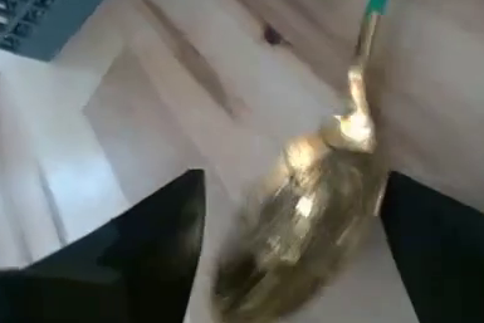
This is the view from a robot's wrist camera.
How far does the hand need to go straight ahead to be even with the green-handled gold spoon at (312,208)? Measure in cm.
Roughly 0.5 cm ahead of the tips.
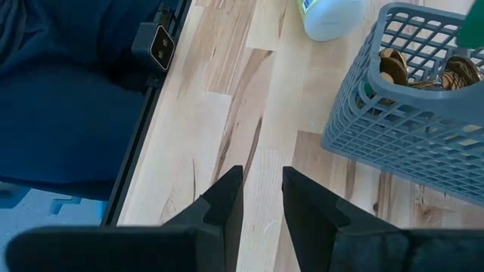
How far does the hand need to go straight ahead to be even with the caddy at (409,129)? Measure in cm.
Roughly 5.1 cm ahead of the tips.
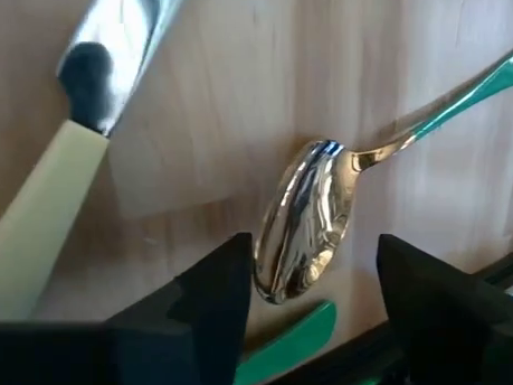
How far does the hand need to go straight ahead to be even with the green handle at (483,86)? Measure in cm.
Roughly 8.1 cm ahead of the tips.
